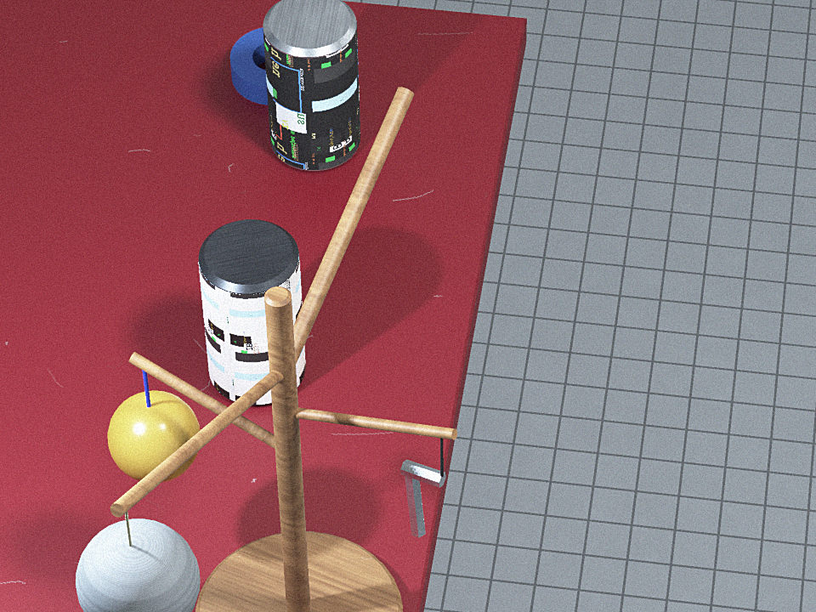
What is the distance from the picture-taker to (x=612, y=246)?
3011 mm

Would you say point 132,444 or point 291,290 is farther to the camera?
point 291,290

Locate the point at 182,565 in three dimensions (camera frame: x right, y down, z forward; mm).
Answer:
(-120, 138, 1591)

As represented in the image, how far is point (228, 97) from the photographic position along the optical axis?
2.227 m

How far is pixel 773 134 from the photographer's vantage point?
311.3 cm

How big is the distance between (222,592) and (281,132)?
1.291 ft

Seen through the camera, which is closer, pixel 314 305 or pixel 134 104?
pixel 314 305

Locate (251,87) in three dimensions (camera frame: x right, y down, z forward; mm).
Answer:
(-116, -162, 2212)

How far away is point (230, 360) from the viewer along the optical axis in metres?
1.994

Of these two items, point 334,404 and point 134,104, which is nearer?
point 334,404

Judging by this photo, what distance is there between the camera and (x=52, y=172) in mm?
2177

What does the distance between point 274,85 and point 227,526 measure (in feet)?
1.121

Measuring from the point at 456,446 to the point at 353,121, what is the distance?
0.743 metres

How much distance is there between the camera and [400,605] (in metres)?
1.903

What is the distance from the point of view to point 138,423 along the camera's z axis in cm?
180.3

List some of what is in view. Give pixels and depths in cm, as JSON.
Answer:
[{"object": "ball", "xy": [138, 570], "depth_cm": 157.8}]

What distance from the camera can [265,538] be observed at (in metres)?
1.937

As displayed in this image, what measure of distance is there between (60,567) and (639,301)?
3.711 ft
